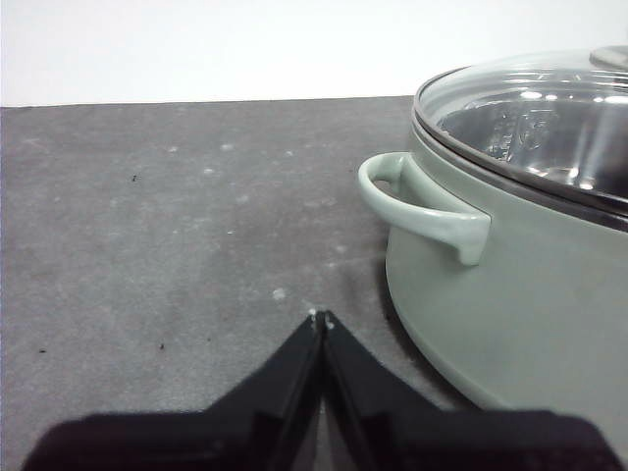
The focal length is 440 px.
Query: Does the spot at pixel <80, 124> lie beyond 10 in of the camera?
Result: Yes.
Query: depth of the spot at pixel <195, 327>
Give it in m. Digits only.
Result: 0.300
